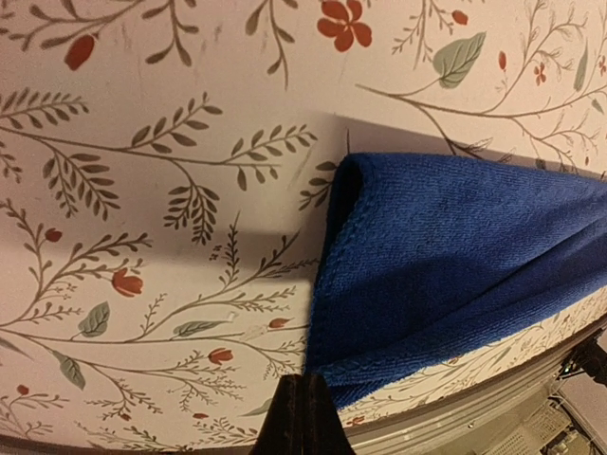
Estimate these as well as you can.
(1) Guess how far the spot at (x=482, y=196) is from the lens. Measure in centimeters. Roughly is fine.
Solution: 13
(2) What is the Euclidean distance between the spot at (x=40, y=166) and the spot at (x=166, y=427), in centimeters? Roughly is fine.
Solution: 16
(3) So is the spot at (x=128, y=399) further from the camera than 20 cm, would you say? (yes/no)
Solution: no
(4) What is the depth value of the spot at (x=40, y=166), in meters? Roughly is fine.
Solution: 0.08
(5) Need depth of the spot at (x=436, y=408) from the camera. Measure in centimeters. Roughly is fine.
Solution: 27
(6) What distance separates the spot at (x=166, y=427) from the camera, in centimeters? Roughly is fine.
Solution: 16
